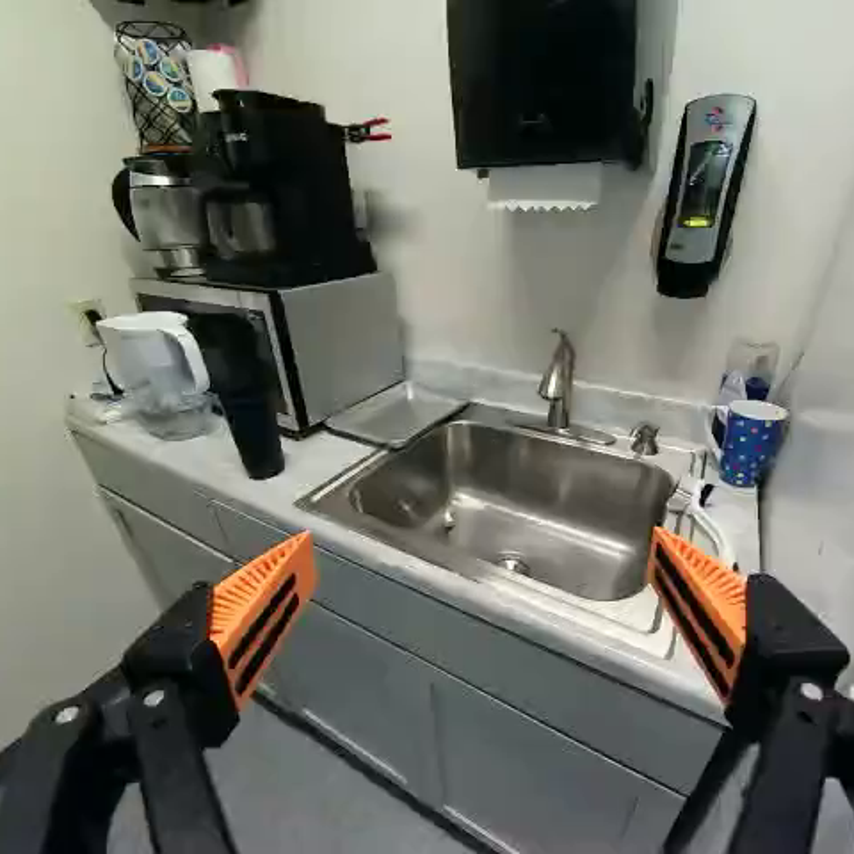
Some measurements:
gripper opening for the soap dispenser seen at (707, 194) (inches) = 4.2
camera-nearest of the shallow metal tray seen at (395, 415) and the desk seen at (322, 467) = desk
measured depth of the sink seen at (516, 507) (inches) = 39.2
